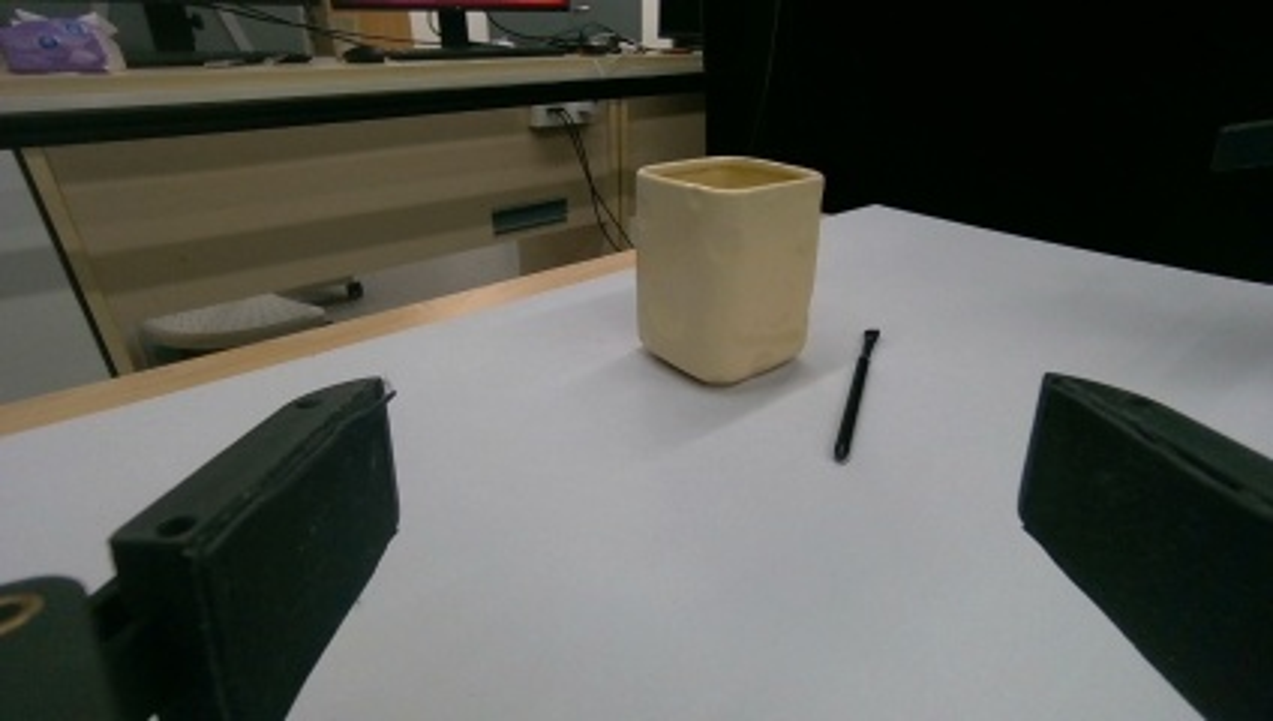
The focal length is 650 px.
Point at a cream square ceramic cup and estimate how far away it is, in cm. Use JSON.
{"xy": [728, 208], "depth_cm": 30.9}
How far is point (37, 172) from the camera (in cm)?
103.0
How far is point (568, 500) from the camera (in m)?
0.28
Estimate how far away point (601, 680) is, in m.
0.20
